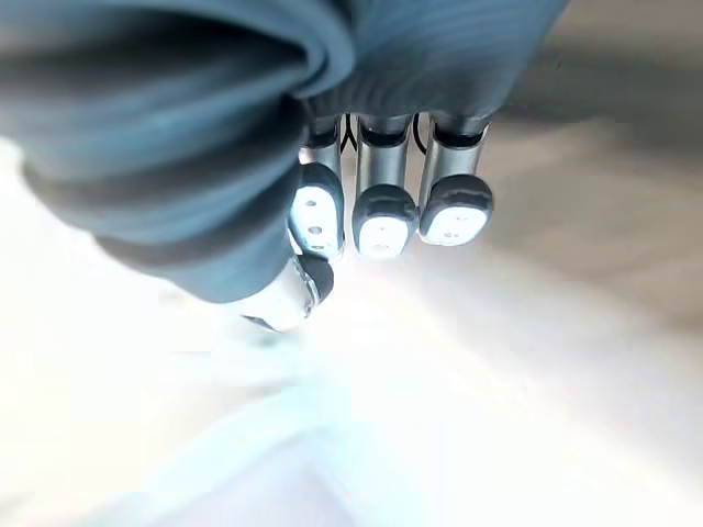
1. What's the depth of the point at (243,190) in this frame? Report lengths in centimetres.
The point at (243,190) sits about 6.1 centimetres away.
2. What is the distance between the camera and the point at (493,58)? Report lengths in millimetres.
Around 70 millimetres.
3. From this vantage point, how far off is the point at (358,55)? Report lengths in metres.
The depth is 0.067 metres.
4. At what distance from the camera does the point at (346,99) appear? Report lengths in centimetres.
That's 7.7 centimetres.
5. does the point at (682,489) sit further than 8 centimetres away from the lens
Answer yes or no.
Yes.
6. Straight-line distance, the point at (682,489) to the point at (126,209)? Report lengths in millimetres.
308 millimetres
